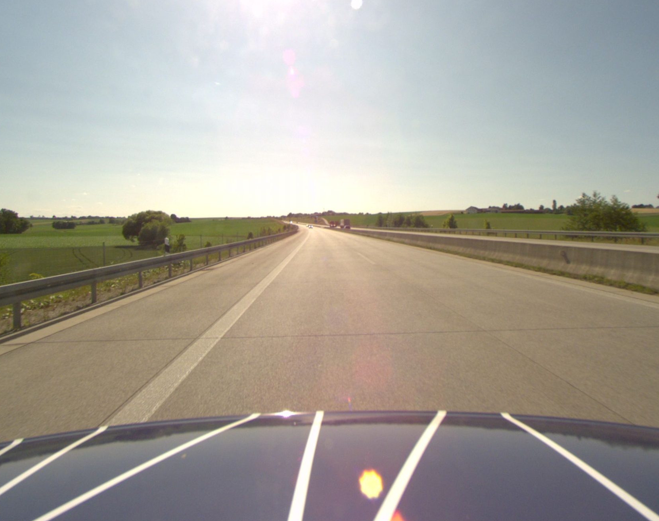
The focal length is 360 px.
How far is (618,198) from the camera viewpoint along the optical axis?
99.5 ft

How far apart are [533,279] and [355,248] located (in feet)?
49.2

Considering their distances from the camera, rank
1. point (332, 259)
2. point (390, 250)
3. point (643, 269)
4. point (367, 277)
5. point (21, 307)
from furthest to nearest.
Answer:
point (390, 250)
point (332, 259)
point (367, 277)
point (643, 269)
point (21, 307)

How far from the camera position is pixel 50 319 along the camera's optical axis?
7030 millimetres

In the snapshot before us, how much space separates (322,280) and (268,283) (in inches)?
65.4

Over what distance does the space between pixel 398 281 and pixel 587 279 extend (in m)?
4.67

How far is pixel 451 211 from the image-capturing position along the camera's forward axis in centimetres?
6664

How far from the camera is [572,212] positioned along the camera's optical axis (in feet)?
114

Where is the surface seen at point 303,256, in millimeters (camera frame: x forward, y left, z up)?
(19724, 1464, 246)

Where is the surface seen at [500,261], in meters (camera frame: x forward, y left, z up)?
(13.78, -6.37, 0.01)

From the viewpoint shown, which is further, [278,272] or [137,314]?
[278,272]

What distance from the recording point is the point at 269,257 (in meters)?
19.8

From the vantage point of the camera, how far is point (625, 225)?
97.7ft

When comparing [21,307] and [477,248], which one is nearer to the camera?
[21,307]

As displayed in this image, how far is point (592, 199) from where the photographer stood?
3366 centimetres

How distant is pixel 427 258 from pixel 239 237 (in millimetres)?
19408

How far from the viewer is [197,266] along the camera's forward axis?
52.9 feet

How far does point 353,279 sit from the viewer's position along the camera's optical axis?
11.2m

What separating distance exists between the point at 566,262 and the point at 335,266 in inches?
303

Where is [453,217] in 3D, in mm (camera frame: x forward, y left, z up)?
(66172, -22482, 7912)

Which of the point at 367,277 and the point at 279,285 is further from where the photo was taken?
the point at 367,277

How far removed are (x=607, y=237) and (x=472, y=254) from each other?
15127mm

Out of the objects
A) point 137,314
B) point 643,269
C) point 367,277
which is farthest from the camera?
point 367,277
